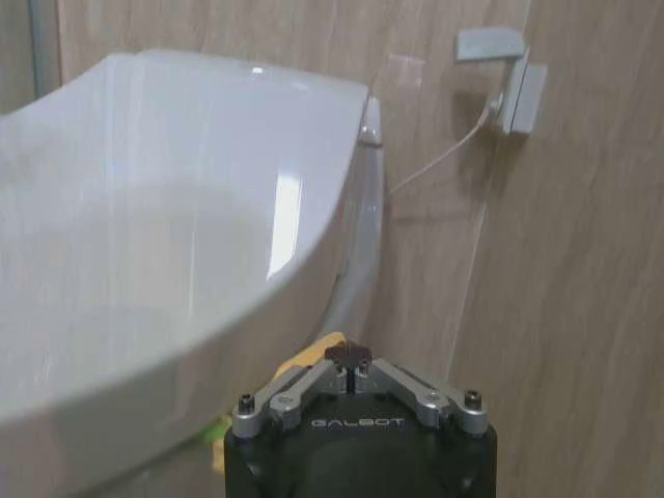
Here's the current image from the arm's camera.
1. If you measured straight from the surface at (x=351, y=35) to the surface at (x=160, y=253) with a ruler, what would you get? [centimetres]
64.9 cm
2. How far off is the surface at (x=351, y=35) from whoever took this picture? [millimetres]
743 mm
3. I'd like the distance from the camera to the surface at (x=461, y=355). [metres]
0.803 m
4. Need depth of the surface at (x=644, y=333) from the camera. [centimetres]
32.2 cm
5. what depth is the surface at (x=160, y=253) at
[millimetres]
224 mm
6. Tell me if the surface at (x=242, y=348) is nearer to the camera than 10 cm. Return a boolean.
false
